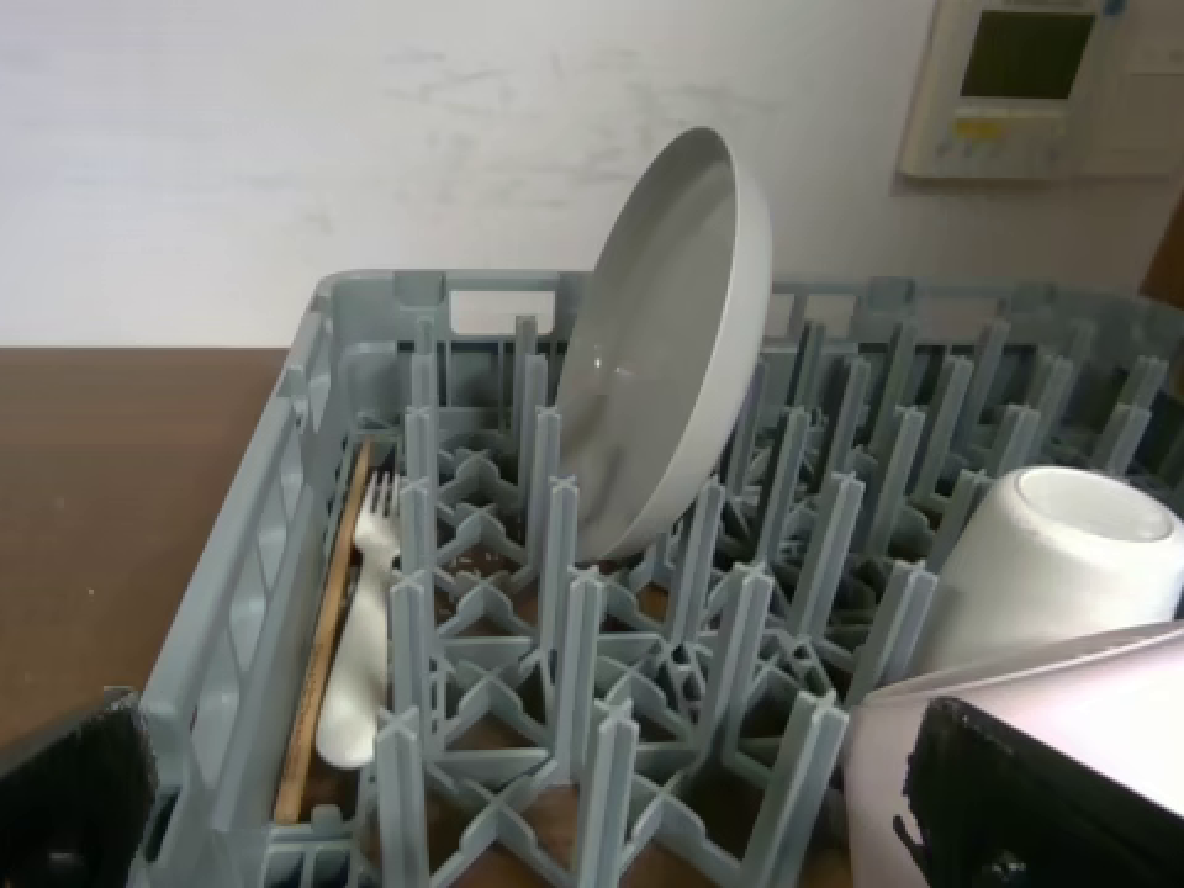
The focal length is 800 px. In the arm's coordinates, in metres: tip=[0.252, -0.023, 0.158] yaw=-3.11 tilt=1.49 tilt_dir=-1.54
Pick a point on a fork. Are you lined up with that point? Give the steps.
Fork: at (358, 674)
Spot straight below the gripper: below the picture
Offset right in the picture: about -0.059 m
Offset up in the picture: about 0.149 m
Picture right, in the arm's axes = (cos(yaw), sin(yaw)) = (cos(-3.11), sin(-3.11)) = (-1.000, -0.032)
Picture up, in the arm's axes = (-sin(yaw), cos(yaw)) = (0.032, -1.000)
Move = offset right * picture right + offset up * picture up = -0.059 * (-1.000, -0.032) + 0.149 * (0.032, -1.000) = (0.064, -0.147) m
Goal = tip + move = (0.252, -0.023) + (0.064, -0.147) = (0.316, -0.170) m
Length of the move = sqrt(0.064^2 + (-0.147)^2) = 0.160 m
Lined up (within 0.02 m)? 0.160 >= 0.02, so no
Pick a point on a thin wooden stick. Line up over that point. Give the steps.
Thin wooden stick: at (326, 632)
Spot straight below the gripper: below the picture
Offset right in the picture: about -0.078 m
Offset up in the picture: about 0.175 m
Picture right, in the arm's axes = (cos(yaw), sin(yaw)) = (cos(-3.11), sin(-3.11)) = (-1.000, -0.032)
Picture up, in the arm's axes = (-sin(yaw), cos(yaw)) = (0.032, -1.000)
Move = offset right * picture right + offset up * picture up = -0.078 * (-1.000, -0.032) + 0.175 * (0.032, -1.000) = (0.084, -0.173) m
Goal = tip + move = (0.252, -0.023) + (0.084, -0.173) = (0.336, -0.196) m
Length of the move = sqrt(0.084^2 + (-0.173)^2) = 0.192 m
Already lined up (within 0.02 m)? 0.192 >= 0.02, so no
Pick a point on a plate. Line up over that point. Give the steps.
Plate: at (667, 336)
Spot straight below the gripper: below the picture
Offset right in the picture: about 0.062 m
Offset up in the picture: about 0.275 m
Picture right, in the arm's axes = (cos(yaw), sin(yaw)) = (cos(-3.11), sin(-3.11)) = (-1.000, -0.032)
Picture up, in the arm's axes = (-sin(yaw), cos(yaw)) = (0.032, -1.000)
Move = offset right * picture right + offset up * picture up = 0.062 * (-1.000, -0.032) + 0.275 * (0.032, -1.000) = (-0.053, -0.277) m
Goal = tip + move = (0.252, -0.023) + (-0.053, -0.277) = (0.199, -0.300) m
Length of the move = sqrt((-0.053)^2 + (-0.277)^2) = 0.282 m
Already lined up (within 0.02 m)? 0.282 >= 0.02, so no
